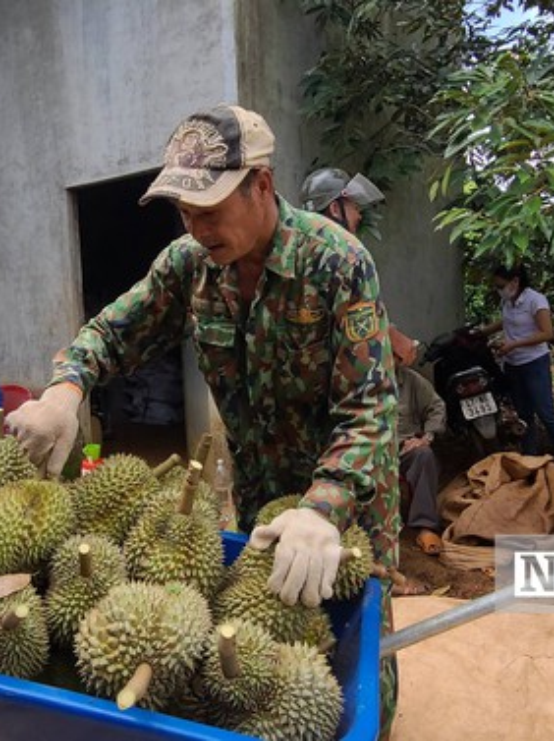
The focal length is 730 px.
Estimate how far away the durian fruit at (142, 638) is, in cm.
103.3
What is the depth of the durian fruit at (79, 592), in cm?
117.6
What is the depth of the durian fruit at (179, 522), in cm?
126.5
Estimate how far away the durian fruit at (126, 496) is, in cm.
140.4
